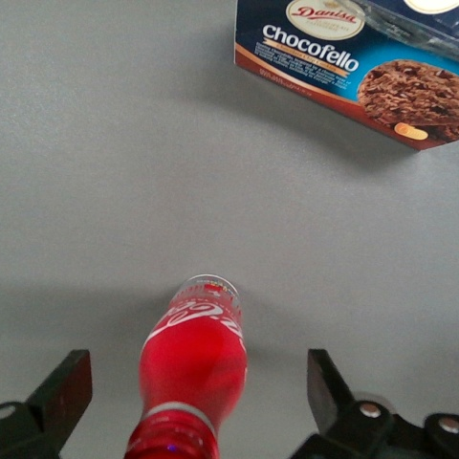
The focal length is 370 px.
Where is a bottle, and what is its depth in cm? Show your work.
Location: (193, 351)
Edges: (139, 362), (245, 379)
Size in the image = √((245 - 139)² + (379 - 362)²) = 107 px
Real size ≈ 4.9 cm
Depth = focal length · real size / size in the image = 370 · 4.9 / 107 = 16.9 cm
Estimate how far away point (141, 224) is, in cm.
28.6
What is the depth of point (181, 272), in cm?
28.7
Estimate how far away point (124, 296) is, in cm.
29.0
